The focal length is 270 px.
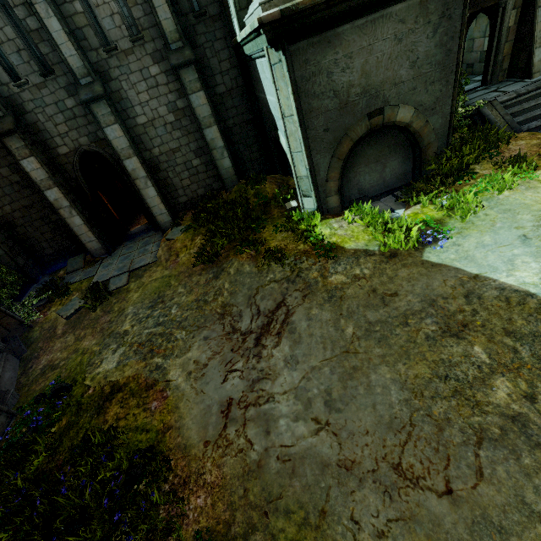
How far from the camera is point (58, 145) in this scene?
10180 millimetres

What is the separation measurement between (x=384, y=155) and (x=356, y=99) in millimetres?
2068

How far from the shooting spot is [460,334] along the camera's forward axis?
15.6 ft

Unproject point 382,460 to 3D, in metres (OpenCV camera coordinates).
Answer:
(1.58, 2.67, 3.81)

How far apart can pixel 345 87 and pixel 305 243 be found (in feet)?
13.0

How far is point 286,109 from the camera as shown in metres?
6.74

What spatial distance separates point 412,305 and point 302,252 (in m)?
2.98

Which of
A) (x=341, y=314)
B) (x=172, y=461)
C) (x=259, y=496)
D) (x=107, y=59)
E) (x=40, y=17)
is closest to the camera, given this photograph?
(x=259, y=496)

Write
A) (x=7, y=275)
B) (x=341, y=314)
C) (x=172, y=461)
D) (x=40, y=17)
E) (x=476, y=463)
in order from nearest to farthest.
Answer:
(x=476, y=463) → (x=172, y=461) → (x=341, y=314) → (x=40, y=17) → (x=7, y=275)

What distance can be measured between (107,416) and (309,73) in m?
8.85

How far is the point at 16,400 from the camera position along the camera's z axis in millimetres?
7191

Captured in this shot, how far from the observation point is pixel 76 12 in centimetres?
844

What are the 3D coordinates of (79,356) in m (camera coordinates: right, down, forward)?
(-5.39, 2.42, 7.62)

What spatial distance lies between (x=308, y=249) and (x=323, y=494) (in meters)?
5.14

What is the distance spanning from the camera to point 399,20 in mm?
6145

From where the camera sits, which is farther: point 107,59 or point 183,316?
point 107,59

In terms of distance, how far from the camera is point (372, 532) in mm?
3322

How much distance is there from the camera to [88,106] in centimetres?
919

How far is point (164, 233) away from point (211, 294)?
5604mm

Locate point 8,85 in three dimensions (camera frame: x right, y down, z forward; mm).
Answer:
(-8750, -6177, 9047)

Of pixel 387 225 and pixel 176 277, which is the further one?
pixel 176 277

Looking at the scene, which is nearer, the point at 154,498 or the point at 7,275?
the point at 154,498

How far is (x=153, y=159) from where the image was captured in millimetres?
11023
